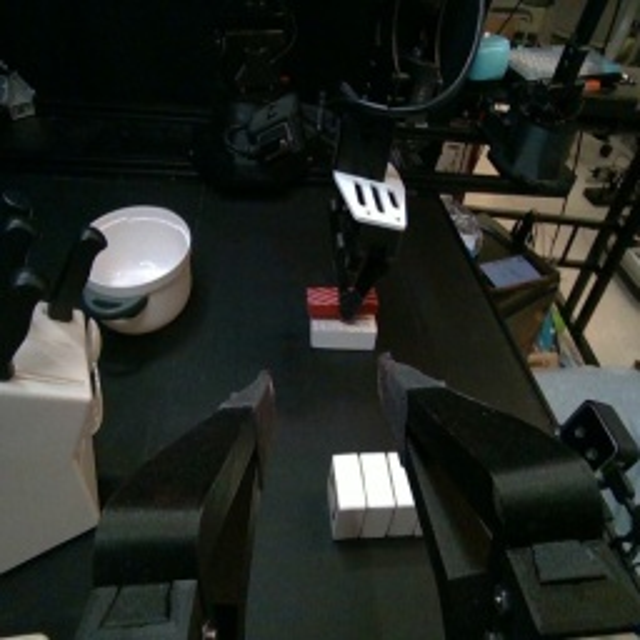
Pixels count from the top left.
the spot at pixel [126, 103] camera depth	716 mm
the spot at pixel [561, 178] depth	587 mm
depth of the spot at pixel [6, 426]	230 mm
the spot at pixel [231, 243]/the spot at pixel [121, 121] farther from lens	the spot at pixel [121, 121]
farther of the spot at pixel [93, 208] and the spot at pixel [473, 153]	the spot at pixel [473, 153]
